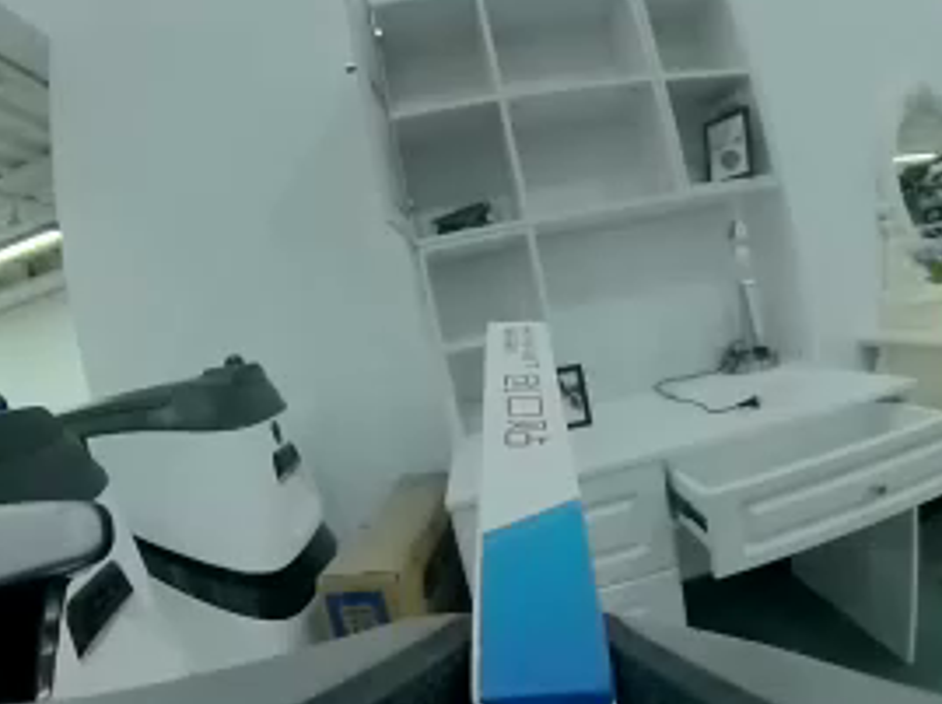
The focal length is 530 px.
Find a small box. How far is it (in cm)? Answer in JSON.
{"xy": [544, 688], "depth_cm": 8.3}
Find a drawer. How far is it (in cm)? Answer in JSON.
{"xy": [793, 488], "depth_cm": 76.1}
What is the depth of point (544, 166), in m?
1.45
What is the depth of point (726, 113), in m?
1.33
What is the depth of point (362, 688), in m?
0.07
